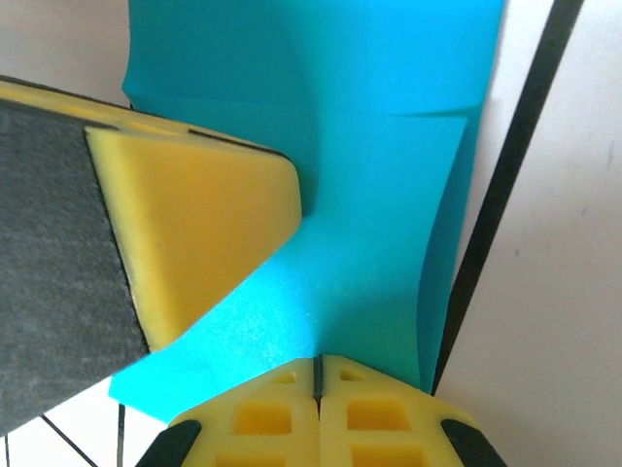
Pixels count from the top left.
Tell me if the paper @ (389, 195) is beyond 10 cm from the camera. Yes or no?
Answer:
no
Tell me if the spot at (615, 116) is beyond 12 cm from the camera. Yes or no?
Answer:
no
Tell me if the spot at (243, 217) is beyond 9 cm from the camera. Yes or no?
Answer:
no
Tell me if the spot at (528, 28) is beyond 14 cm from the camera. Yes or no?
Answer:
no
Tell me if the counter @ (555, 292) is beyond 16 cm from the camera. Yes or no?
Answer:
no
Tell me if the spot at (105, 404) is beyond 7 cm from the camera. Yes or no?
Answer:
yes
